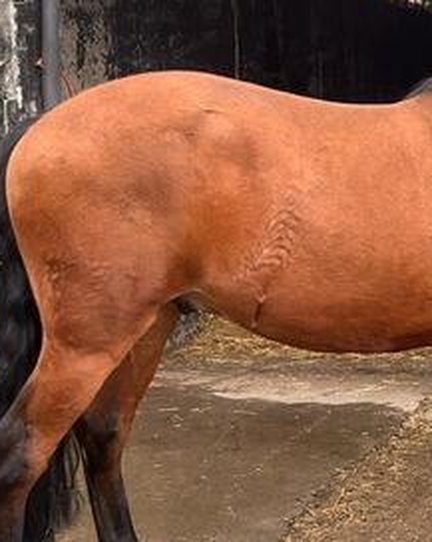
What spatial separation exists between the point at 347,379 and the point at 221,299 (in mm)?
3038

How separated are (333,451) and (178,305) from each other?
1.72 meters

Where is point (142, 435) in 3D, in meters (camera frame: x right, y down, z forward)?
(-0.33, 0.75, 5.05)

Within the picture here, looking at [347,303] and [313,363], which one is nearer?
[347,303]

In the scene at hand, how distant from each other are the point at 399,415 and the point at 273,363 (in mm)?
1245

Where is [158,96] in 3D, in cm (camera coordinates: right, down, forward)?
(-16, -48, 299)

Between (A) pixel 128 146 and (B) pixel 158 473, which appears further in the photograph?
(B) pixel 158 473

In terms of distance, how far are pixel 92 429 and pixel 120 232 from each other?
71 cm

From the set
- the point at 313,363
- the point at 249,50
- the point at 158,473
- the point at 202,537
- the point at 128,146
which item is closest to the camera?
the point at 128,146

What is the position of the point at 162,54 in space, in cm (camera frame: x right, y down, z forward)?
(-33, -136, 690)

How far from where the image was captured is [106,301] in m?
2.93

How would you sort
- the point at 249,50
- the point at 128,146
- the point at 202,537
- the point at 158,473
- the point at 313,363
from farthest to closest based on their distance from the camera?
the point at 249,50 > the point at 313,363 > the point at 158,473 > the point at 202,537 > the point at 128,146

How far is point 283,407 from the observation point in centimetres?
541

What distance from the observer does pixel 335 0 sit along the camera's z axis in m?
10.7

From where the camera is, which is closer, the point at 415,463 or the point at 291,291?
the point at 291,291

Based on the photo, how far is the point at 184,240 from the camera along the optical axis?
2949mm

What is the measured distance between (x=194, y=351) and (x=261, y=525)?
2686 mm

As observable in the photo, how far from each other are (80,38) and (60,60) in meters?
0.40

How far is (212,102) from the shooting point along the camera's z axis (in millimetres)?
2974

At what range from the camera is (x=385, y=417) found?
5192 millimetres

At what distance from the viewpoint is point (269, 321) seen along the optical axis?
3.04 meters

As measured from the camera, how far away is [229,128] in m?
2.93

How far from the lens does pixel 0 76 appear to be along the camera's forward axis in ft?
17.6
